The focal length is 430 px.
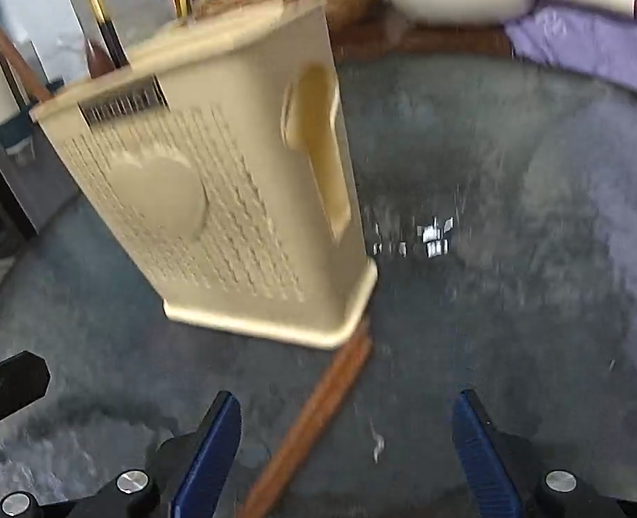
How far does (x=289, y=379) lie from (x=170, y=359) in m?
0.081

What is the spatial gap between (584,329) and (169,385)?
0.756 feet

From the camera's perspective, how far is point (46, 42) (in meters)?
0.727

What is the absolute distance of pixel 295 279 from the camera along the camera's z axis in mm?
193

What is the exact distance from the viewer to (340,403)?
195 mm

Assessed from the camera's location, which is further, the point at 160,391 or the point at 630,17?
the point at 630,17

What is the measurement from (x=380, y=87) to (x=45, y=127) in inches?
15.64

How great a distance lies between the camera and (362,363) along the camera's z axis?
0.675 feet

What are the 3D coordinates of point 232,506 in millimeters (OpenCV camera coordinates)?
(-40, 111, 167)

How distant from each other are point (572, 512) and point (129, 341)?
272mm

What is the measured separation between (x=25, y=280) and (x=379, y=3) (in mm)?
784

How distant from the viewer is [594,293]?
198mm

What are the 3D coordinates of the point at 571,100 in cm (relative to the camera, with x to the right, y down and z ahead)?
(26.0, -17.0, 36.6)

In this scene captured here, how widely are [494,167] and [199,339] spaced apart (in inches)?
9.72

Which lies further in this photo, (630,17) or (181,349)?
(630,17)

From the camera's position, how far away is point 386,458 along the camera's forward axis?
16.9 cm

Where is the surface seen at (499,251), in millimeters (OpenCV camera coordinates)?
(108, -5, 240)

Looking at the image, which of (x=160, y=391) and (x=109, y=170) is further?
(x=160, y=391)

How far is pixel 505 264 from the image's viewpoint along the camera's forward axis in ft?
0.756

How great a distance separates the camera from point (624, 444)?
137 mm

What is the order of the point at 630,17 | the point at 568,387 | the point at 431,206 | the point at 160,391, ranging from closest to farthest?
the point at 568,387 → the point at 160,391 → the point at 431,206 → the point at 630,17

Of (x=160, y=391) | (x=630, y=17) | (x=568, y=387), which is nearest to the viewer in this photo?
(x=568, y=387)

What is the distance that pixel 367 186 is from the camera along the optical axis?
32.5 cm
